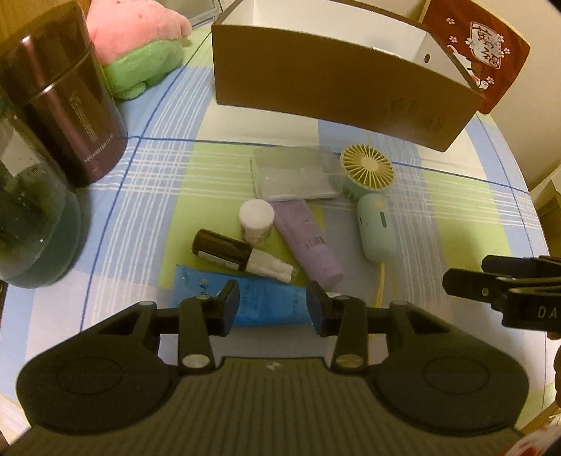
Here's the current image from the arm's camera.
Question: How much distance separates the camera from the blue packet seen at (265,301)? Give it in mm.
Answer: around 199 millimetres

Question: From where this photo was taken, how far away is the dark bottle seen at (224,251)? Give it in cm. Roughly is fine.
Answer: around 21 centimetres

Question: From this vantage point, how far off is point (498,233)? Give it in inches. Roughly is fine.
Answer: around 11 inches

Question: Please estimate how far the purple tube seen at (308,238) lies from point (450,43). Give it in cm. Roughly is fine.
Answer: around 50 centimetres

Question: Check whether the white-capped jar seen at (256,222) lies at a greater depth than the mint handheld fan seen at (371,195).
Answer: no

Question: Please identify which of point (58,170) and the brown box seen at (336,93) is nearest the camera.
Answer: point (58,170)

